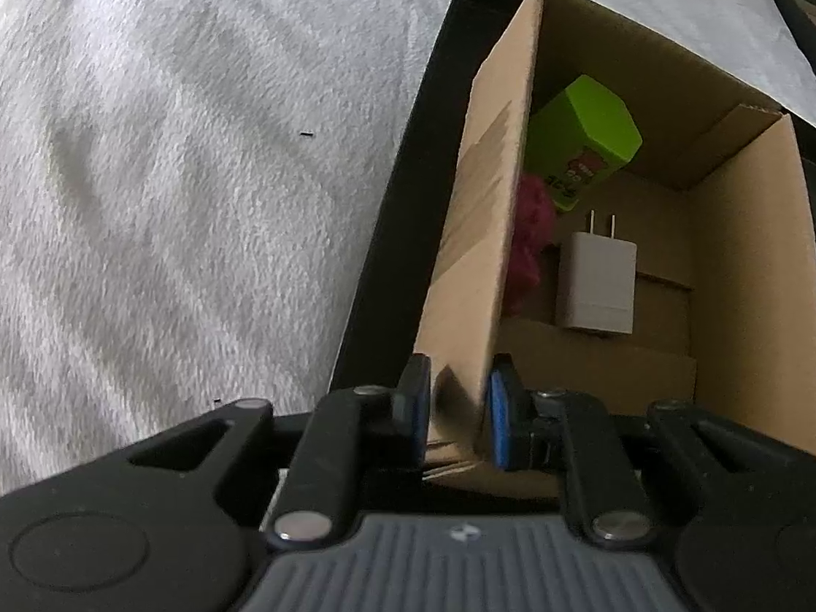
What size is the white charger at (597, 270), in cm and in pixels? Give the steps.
Physical size ≈ 4.7 cm
Endpoints: (594, 332), (599, 233)
Size in the image = √((599 - 594)² + (332 - 233)²) = 99 px
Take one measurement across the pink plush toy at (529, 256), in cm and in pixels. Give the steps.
Physical size ≈ 5.7 cm
Endpoints: (523, 301), (540, 177)
Size in the image = √((540 - 523)² + (301 - 177)²) = 125 px
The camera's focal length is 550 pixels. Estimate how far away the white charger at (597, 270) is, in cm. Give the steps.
Depth = focal length · physical size / size in the image = 550 · 4.7 / 99 = 26.1 cm
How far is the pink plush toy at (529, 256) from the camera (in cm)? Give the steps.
Depth = focal length · physical size / size in the image = 550 · 5.7 / 125 = 25.1 cm
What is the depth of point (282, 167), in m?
0.249
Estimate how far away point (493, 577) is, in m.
0.051
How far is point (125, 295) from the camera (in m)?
0.199
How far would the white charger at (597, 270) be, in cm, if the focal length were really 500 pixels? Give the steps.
Depth = focal length · physical size / size in the image = 500 · 4.7 / 99 = 23.7 cm
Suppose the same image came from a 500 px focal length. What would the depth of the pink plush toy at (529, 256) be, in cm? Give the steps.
Depth = focal length · physical size / size in the image = 500 · 5.7 / 125 = 22.8 cm
